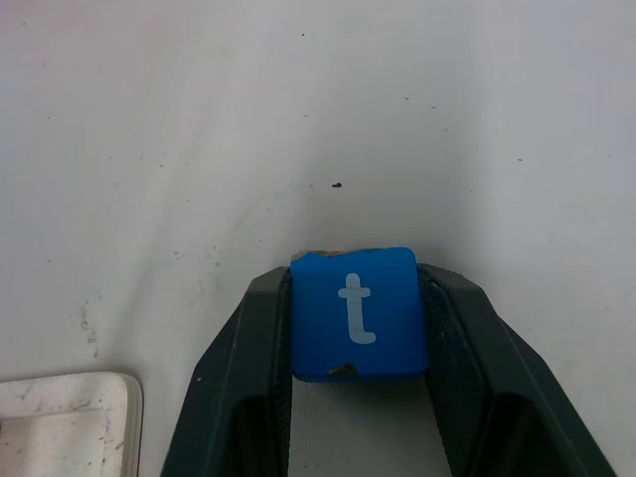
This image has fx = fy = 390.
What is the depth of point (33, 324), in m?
0.109
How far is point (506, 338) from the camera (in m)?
0.064
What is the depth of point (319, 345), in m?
0.084
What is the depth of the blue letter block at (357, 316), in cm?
8.5
